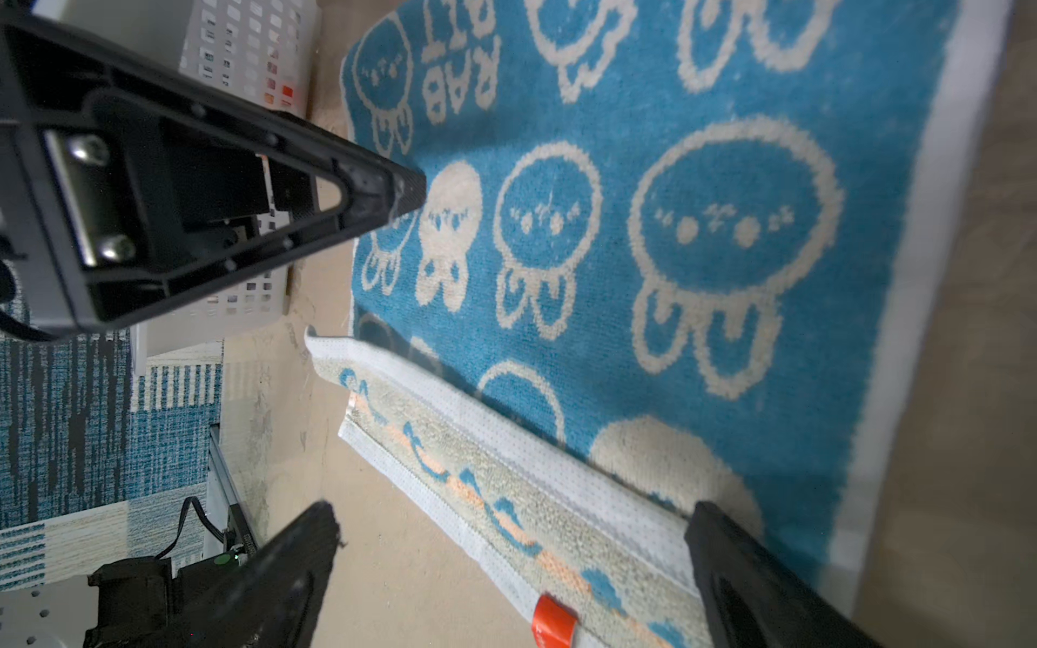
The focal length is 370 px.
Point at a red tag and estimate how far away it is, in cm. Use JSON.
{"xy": [552, 619], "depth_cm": 13.0}
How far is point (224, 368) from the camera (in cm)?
57.4
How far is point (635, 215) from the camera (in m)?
0.112
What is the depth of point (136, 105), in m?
0.089
